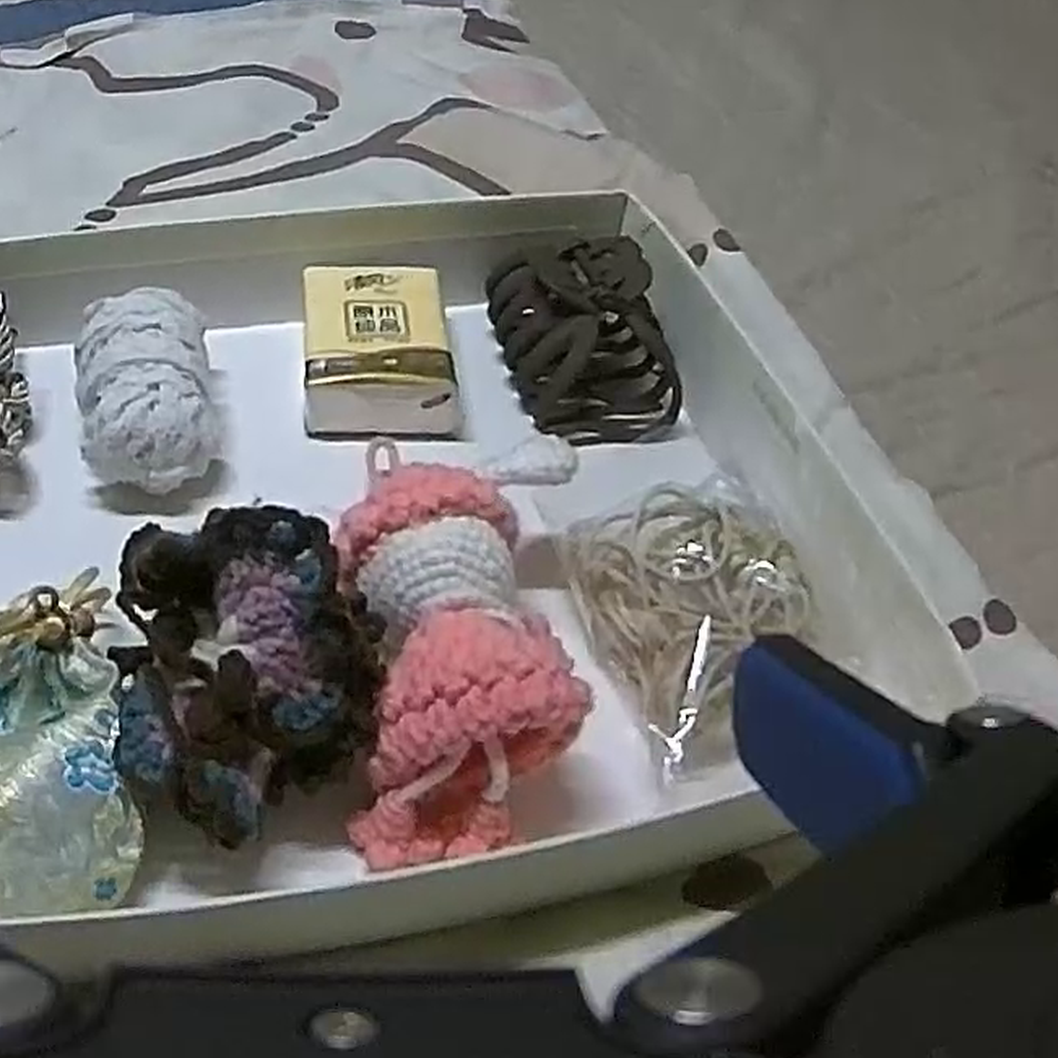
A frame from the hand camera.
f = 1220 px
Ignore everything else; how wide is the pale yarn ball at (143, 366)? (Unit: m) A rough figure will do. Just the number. 0.05
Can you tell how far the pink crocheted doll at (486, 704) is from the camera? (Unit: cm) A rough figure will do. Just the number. 29
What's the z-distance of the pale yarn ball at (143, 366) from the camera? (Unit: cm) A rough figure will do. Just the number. 40
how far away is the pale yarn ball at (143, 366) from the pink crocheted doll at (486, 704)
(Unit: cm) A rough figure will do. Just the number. 17
